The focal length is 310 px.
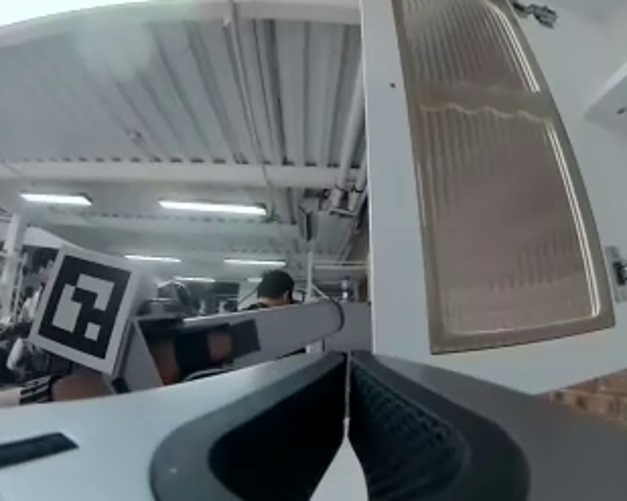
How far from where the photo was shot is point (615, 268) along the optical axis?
0.241 metres

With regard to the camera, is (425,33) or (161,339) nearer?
(161,339)

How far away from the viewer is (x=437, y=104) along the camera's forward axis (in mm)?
297

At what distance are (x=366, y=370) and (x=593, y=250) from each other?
314 mm

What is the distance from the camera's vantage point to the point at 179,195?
3.470 metres

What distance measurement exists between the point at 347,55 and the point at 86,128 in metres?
2.561

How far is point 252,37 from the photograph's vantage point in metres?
1.552

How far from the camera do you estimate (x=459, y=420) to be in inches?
2.64

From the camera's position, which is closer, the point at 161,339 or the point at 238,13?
the point at 161,339

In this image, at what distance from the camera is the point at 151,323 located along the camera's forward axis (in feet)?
0.563

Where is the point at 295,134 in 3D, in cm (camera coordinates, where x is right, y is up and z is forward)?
(-17.5, 100.4, 256.5)

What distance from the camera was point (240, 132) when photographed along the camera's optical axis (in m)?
2.560

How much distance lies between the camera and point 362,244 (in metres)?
3.344

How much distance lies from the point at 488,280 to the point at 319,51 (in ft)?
6.207

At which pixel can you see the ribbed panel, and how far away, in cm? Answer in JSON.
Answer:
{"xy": [488, 165], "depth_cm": 27.7}

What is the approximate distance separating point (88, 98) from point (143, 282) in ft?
9.514

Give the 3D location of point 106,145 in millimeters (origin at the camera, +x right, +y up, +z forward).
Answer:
(-2156, 1009, 2788)

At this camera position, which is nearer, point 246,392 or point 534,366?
point 246,392
